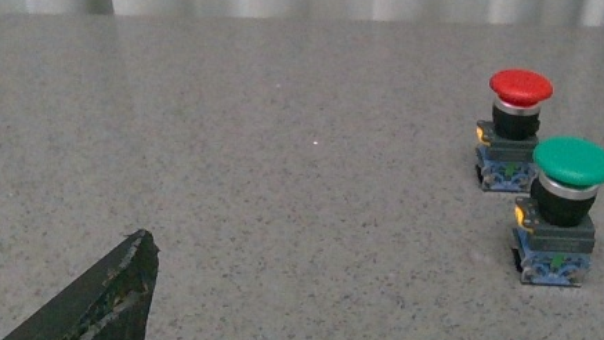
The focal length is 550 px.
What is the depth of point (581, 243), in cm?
27.2
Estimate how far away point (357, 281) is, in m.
0.291
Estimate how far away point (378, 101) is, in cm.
47.5
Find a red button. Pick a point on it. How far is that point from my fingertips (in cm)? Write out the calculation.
Where the fingertips would meet: pixel (376, 239), depth ≈ 10.2 cm
Red button: pixel (520, 87), depth ≈ 33.6 cm
Forward = object depth − fingertip depth = 33.6 − 10.2 = 23.4 cm
Right of the fingertips ≈ 10.8 cm
Down from the fingertips ≈ -4.3 cm
Straight-line distance = √(forward² + right² + down²) = √(23.4² + 10.8² + (-4.3)²) = 26.1 cm
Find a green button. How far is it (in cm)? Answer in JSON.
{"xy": [572, 162], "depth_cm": 26.5}
